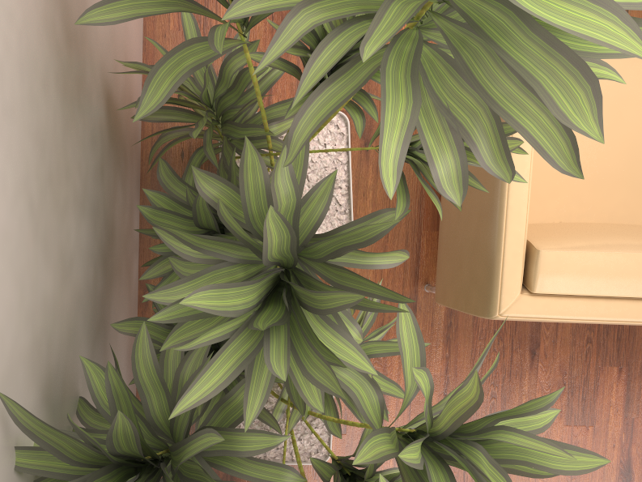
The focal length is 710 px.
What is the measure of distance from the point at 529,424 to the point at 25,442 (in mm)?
977

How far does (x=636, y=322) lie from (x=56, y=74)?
159 centimetres

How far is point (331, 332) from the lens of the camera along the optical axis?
138cm

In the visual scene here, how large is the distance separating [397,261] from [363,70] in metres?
0.63

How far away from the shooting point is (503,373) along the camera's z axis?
275cm

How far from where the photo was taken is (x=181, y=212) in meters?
1.95

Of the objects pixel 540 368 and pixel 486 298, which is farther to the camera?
pixel 540 368

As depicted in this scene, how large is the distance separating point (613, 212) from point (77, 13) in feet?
5.61

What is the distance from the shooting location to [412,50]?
3.66 feet

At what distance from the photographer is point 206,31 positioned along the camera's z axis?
264 cm

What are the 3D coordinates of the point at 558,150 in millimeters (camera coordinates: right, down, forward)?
(344, -130, 1052)

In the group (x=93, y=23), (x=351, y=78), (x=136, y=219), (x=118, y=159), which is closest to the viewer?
(x=351, y=78)

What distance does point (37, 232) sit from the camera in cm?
137

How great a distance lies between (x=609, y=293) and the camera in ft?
6.34

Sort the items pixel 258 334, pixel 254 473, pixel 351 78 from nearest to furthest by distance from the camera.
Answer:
1. pixel 351 78
2. pixel 258 334
3. pixel 254 473

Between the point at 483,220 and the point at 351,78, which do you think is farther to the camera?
the point at 483,220

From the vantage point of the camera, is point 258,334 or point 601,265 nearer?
point 258,334

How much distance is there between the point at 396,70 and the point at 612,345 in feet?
6.92

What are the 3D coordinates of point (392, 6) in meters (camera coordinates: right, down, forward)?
(0.09, -0.29, 0.93)

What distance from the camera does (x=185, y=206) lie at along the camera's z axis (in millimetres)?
1942

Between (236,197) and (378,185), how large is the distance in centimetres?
122

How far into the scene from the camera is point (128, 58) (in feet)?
7.64

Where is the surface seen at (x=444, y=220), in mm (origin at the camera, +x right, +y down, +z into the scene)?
(423, -68, 2469)
